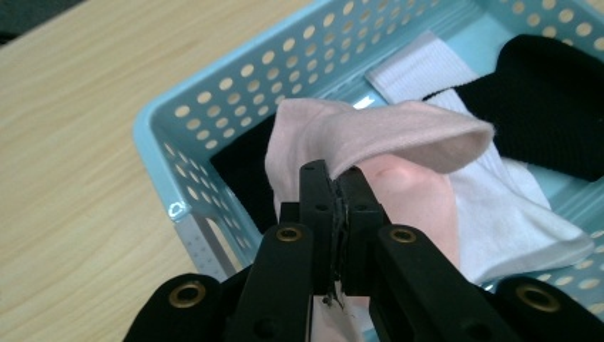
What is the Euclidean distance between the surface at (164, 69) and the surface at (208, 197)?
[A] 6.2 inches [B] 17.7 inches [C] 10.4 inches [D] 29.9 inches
A
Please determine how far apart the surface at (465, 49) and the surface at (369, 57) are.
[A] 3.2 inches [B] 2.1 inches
A
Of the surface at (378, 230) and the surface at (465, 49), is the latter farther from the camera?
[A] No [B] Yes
B
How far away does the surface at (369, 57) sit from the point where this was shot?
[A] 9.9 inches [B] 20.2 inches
A
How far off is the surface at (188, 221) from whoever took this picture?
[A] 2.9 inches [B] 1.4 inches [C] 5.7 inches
C
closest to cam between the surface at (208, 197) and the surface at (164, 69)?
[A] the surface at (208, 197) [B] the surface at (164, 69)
A
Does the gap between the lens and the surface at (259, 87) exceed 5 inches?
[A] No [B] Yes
B
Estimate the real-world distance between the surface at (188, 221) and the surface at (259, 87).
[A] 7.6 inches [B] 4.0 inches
B
